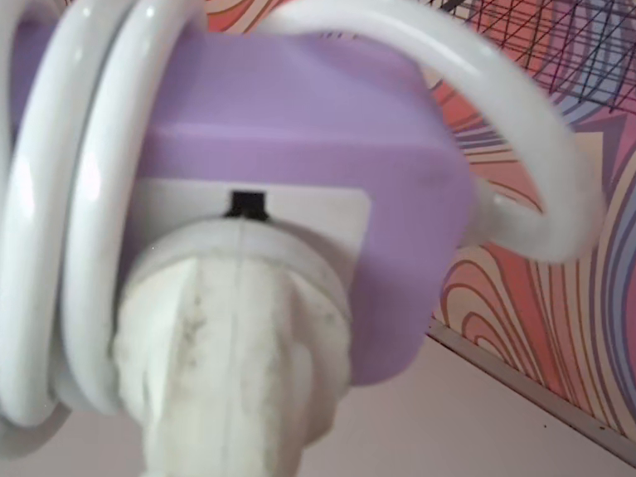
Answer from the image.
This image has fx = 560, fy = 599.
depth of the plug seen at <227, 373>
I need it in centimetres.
6.2 centimetres
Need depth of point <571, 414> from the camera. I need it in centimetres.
60.5 centimetres
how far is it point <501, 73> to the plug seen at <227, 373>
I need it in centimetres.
5.6 centimetres
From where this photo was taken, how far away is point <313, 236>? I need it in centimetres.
8.1 centimetres
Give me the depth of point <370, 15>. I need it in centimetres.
8.8 centimetres
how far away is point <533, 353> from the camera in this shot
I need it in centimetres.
64.7 centimetres
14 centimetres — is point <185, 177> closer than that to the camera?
Yes
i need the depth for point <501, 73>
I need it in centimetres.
8.5 centimetres
